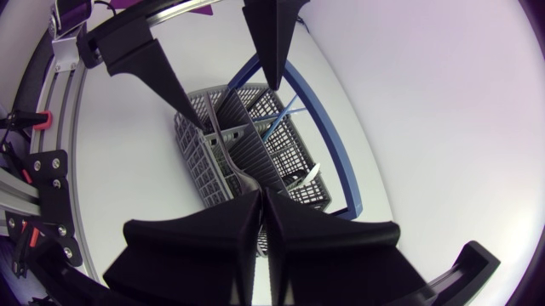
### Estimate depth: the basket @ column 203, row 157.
~0.218 m

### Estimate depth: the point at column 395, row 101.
~0.606 m

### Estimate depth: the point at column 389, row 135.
~0.644 m

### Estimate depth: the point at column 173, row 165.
~0.291 m

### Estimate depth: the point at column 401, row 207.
~0.608 m

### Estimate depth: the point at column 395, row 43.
~0.552 m

